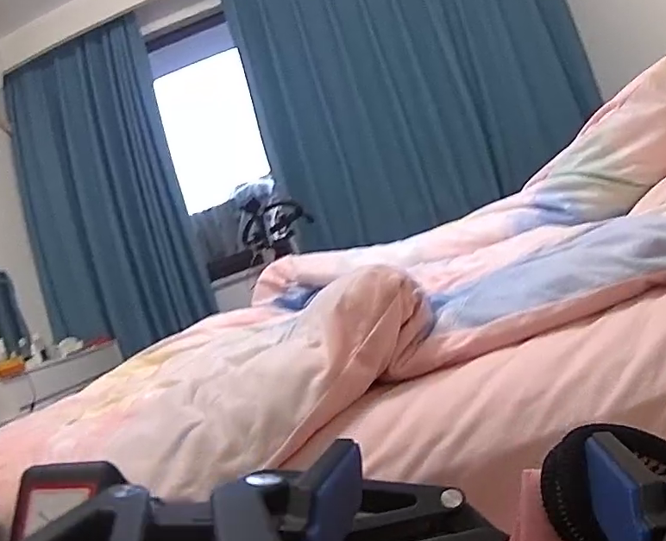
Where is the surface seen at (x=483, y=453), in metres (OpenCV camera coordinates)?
(0.100, 0.125, 0.416)

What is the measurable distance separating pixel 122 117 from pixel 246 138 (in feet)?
2.355

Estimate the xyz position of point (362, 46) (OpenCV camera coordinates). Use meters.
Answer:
(0.120, -1.156, 3.191)

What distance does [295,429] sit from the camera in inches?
18.19

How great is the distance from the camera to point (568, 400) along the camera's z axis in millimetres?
421

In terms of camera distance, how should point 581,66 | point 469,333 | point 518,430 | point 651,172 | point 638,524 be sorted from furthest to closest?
point 581,66 > point 651,172 > point 469,333 > point 518,430 > point 638,524

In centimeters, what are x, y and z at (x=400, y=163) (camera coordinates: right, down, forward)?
(32.6, -52.9, 314.4)

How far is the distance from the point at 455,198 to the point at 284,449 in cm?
276.8

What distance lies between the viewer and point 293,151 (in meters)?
3.222

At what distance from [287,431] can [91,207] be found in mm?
3159

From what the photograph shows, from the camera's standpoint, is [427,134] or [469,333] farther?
[427,134]

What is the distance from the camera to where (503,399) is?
44.0 centimetres

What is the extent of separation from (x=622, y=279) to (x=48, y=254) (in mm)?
3361

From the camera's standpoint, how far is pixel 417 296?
0.544m

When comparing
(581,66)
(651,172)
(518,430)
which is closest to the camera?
(518,430)

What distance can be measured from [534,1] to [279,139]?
1497mm

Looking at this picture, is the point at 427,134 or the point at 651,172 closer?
the point at 651,172

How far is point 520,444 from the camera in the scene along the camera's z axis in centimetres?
41.2

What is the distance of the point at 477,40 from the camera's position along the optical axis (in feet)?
10.154

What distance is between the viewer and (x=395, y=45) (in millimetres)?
3165

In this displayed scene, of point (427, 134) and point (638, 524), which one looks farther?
point (427, 134)

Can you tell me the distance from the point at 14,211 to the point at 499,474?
11.353 feet

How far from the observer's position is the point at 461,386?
1.527ft
